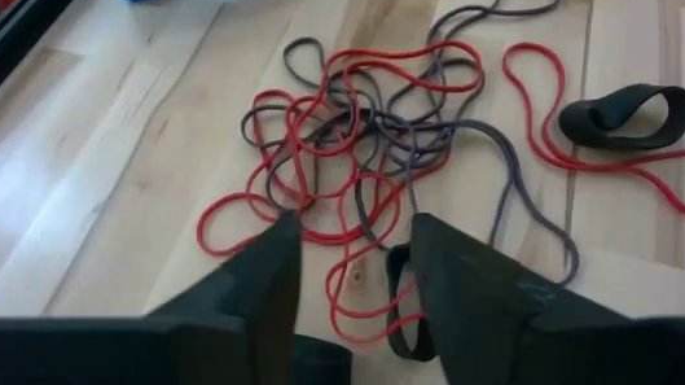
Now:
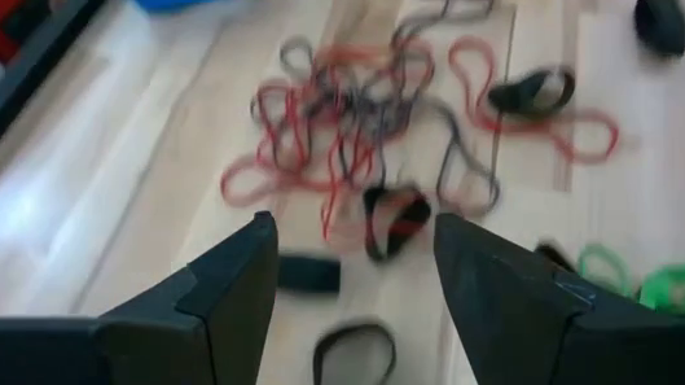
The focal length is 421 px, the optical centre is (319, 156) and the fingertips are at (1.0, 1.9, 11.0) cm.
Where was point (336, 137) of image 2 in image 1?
[351, 170]
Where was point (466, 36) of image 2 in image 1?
[527, 38]
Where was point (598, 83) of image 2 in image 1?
out of view
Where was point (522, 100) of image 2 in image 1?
[607, 126]
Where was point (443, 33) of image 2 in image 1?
[496, 31]
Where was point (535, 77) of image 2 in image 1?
[626, 96]
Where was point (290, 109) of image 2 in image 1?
[293, 128]
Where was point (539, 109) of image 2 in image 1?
[631, 140]
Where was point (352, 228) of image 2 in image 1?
[370, 304]
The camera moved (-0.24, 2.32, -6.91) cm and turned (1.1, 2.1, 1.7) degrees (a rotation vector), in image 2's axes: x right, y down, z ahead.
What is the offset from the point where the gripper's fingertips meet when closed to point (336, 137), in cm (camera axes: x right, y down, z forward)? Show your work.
In image 1: (351, 170)
Lens distortion: small
With the camera's turn undone = (351, 170) rotated by (-1.1, -2.1, -1.7) degrees = (336, 177)
Parallax in y = 177 - 137 = 40 px
Pixels from centre = 177 - 156 = 21 px
Depth = (focal length * move down - pixels from centre * move ahead) / parallax = (421 * 2.32 - 21 * (-6.91)) / 40 = (976.72 - (-145.11)) / 40 = 1121.83 / 40 = 28.0 cm
Right of the camera = (x - centre x) * depth / focal length = (336 - 319) * 28.0 / 421 = 1.1 cm
Down from the camera = (y - centre y) * depth / focal length = (137 - 156) * 28.0 / 421 = -1.3 cm
Offset = (right, down, depth) - fingertips = (1.1, -1.3, 28.0) - (1.0, 1.9, 11.0) = (0.1, -3.2, 17.0) cm
Between the fingers? no
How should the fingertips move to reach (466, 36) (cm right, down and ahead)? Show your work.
In image 1: (527, 38)
Lens distortion: small
With the camera's turn undone = (527, 38) rotated by (-1.1, -2.1, -1.7) degrees = (504, 43)
Parallax in x = 504 - 466 = 38 px
Pixels from centre = 504 - 319 = 185 px
Depth = (focal length * move right - pixels from centre * move ahead) / parallax = (421 * (-0.24) - 185 * (-6.91)) / 38 = (-101.04 - (-1278.35)) / 38 = 1177.31 / 38 = 31.0 cm
Right of the camera = (x - centre x) * depth / focal length = (466 - 319) * 31.0 / 421 = 10.8 cm
Down from the camera = (y - centre y) * depth / focal length = (36 - 156) * 31.0 / 421 = -8.8 cm
Offset = (right, down, depth) - fingertips = (10.8, -8.8, 31.0) - (1.0, 1.9, 11.0) = (9.8, -10.7, 20.0) cm
Between the fingers? no
